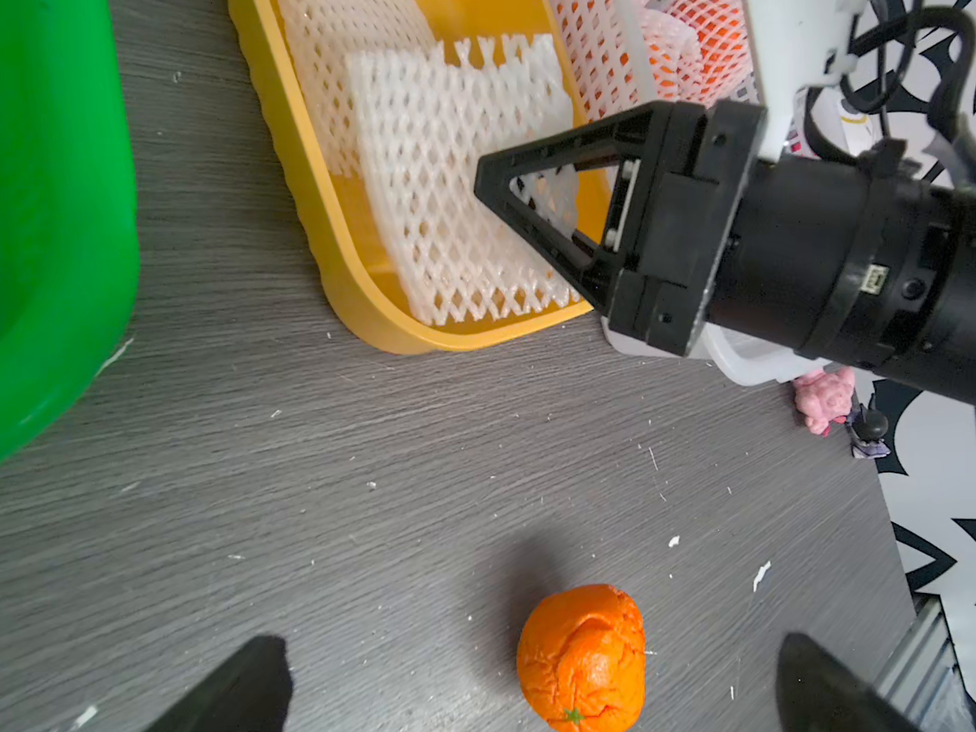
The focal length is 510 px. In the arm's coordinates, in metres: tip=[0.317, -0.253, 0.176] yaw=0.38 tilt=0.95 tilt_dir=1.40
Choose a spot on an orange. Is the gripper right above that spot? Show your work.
Orange: at (584, 641)
Where the gripper would land: (302, 600)
Error right in the picture ≈ 0.111 m
Error up in the picture ≈ -0.018 m
Picture right, in the arm's axes = (cos(yaw), sin(yaw)) = (cos(0.38), sin(0.38)) = (0.929, 0.371)
Picture up, in the arm's axes = (-sin(yaw), cos(yaw)) = (-0.371, 0.929)
Move = error right × picture right + error up × picture up = 0.111 × (0.929, 0.371) + (-0.018) × (-0.371, 0.929) = (0.110, 0.024) m
New position = tip + move = (0.317, -0.253) + (0.110, 0.024) = (0.427, -0.229) m
Length of the move = √(0.110² + 0.024²) = 0.113 m
Lined up (within 0.02 m)? 0.113 ≥ 0.02, so no
